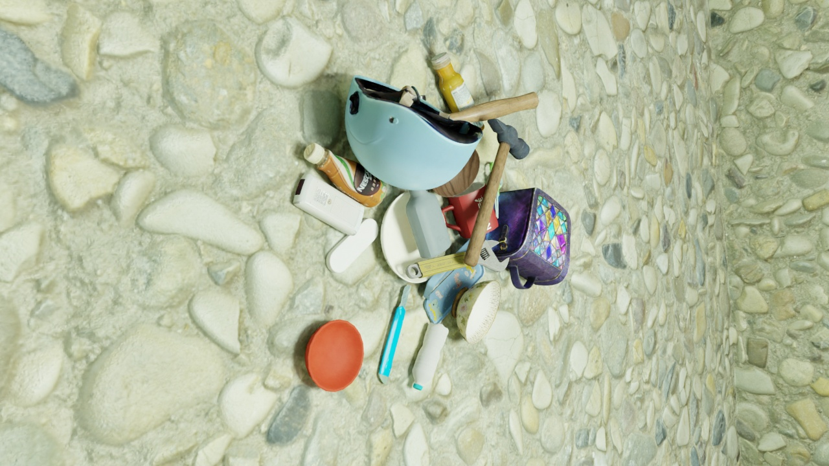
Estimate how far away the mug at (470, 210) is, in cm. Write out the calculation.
Edges: (446, 225), (494, 204)
Actual span ≈ 11.1 cm
Span in pixels = √((494 − 446)² + (225 − 204)²) = 52 px
Focal length ≈ 590 px
Depth = focal length × actual span ÷ span in pixels = 590 × 11.1 ÷ 52 = 125.9 cm
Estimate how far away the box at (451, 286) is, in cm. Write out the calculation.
Edges: (481, 265), (430, 321)
Actual span ≈ 16.3 cm
Span in pixels = √((481 − 430)² + (321 − 265)²) = 76 px
Depth = focal length × actual span ÷ span in pixels = 590 × 16.3 ÷ 76 = 126.5 cm
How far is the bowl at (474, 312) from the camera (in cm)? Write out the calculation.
Edges: (490, 280), (471, 343)
Actual span ≈ 14.1 cm
Span in pixels = √((490 − 471)² + (343 − 280)²) = 66 px
Depth = focal length × actual span ÷ span in pixels = 590 × 14.1 ÷ 66 = 126.0 cm
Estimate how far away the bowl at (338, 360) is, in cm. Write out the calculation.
Edges: (334, 319), (334, 392)
Actual span ≈ 12.5 cm
Span in pixels = 392 − 319 = 73 px
Depth = focal length × actual span ÷ span in pixels = 590 × 12.5 ÷ 73 = 101.0 cm
